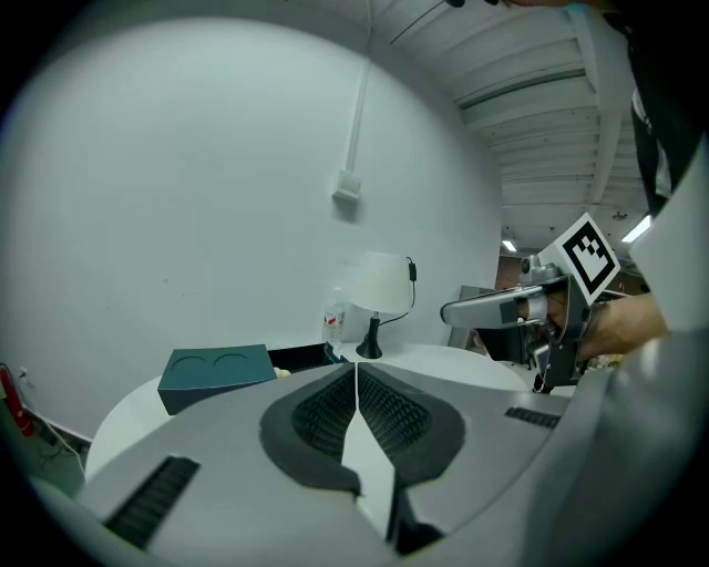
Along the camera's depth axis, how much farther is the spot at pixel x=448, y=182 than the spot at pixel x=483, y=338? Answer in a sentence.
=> It's 27.1 inches farther away.
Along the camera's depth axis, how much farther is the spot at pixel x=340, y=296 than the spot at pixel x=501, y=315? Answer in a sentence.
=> It's 17.1 inches farther away.
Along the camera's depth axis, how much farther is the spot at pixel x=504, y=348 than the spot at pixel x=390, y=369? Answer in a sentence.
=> It's 1.9 inches farther away.
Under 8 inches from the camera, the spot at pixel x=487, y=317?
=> yes
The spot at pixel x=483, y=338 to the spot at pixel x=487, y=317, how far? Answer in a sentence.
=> I get 2.1 inches.
